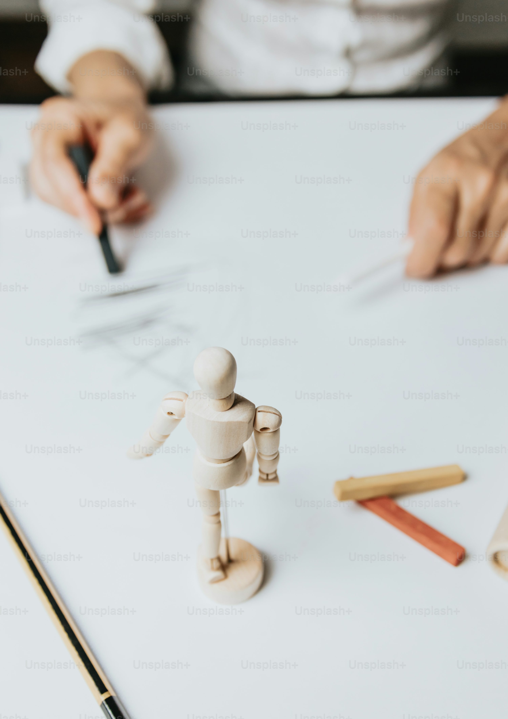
Estimate the camera's range to the wooden stick seen at 399,483. No need to be exact.
Answer: 452 millimetres
Need to know the nearer one: point 303,294 or point 375,568.
Answer: point 375,568
Note to self: check how much farther point 451,157 is from the camera than the wooden mannequin figure seen at 219,466. No need to be exact.
Answer: 186 millimetres
How far away from the viewer does point 460,587 sit? No need to be exact.
Answer: 430 millimetres
